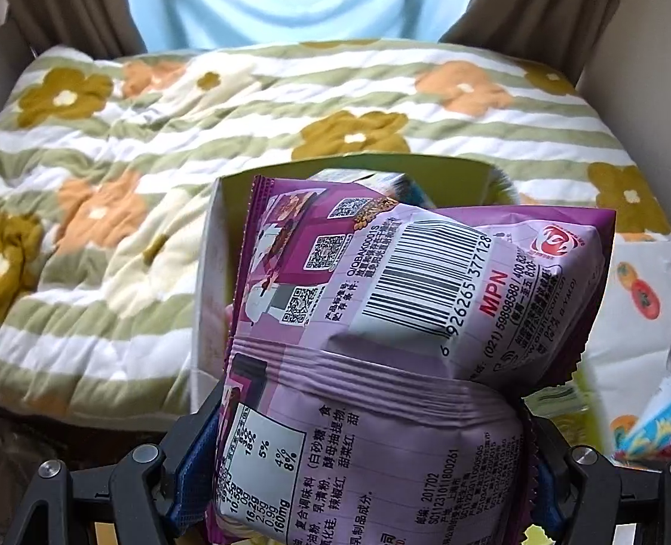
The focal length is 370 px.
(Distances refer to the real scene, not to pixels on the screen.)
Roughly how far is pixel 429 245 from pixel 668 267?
2.030 feet

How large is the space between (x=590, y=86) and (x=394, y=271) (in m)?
1.445

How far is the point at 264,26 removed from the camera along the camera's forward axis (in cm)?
121.2

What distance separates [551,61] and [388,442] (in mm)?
1526

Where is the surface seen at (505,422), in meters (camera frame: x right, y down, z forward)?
(0.036, 0.032, 0.069)

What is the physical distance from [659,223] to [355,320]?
1.061m

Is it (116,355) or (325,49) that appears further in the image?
(325,49)

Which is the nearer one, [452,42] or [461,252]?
[461,252]

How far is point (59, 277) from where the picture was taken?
612mm

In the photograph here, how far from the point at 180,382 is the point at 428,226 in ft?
1.776

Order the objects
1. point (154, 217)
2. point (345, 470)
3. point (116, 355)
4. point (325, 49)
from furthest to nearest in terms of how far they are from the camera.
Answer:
1. point (325, 49)
2. point (154, 217)
3. point (116, 355)
4. point (345, 470)

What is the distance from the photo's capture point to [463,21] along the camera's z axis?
1.030 meters

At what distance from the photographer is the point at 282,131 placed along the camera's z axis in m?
0.849

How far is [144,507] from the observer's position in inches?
2.14

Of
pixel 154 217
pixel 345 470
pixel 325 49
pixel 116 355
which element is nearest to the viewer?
pixel 345 470

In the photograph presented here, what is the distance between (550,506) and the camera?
5.8 cm

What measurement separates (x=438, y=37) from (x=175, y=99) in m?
0.981

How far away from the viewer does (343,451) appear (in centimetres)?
6.6

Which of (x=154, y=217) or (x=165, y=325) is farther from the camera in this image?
(x=154, y=217)

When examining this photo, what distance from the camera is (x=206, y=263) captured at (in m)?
0.253

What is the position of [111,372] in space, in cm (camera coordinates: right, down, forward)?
(-38.1, 16.2, 51.9)

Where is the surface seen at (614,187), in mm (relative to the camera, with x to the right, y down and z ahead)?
(743, -242, 762)

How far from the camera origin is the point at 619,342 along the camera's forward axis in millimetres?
365
